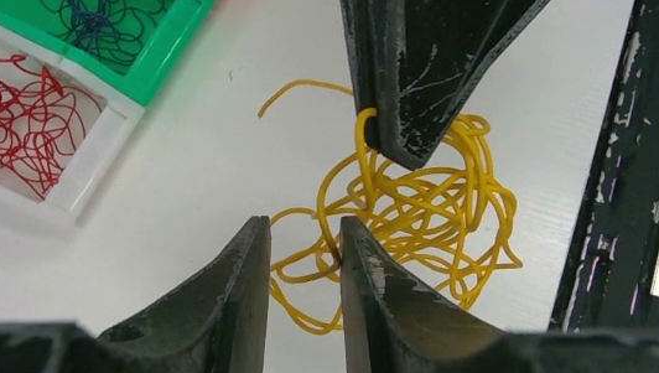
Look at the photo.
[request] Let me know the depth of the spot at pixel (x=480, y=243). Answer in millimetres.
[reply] It's 409 millimetres away.
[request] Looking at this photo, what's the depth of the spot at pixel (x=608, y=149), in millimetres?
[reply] 415 millimetres.
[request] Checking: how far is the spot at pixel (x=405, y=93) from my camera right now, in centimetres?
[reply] About 11.3 centimetres.
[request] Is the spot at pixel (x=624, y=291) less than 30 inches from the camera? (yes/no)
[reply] Yes
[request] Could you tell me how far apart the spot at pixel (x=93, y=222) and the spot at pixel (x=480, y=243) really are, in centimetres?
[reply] Around 32.2 centimetres, point to point.
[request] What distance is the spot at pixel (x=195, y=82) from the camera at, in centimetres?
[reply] 48.2 centimetres, roughly.
